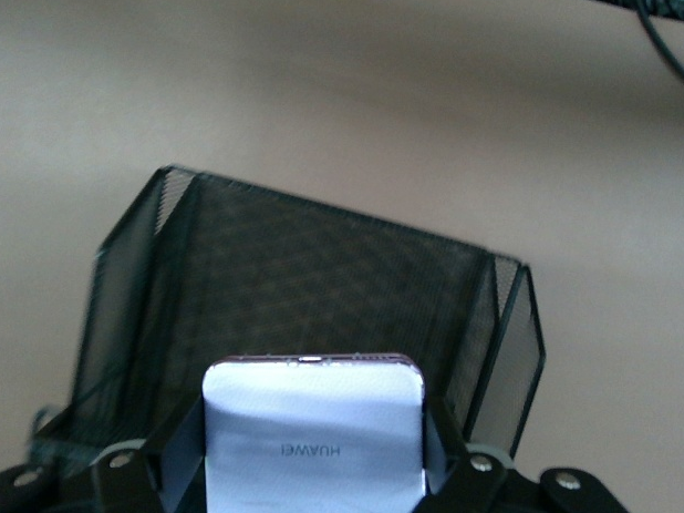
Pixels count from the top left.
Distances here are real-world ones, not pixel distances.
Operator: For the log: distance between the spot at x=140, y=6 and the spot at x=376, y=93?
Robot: 18.8 centimeters
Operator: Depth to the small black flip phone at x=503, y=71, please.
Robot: I don't see the small black flip phone anywhere in the frame.
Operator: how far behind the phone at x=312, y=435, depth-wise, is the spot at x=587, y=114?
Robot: 19.8 centimeters
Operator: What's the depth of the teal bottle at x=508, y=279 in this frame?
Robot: I can't see the teal bottle here.
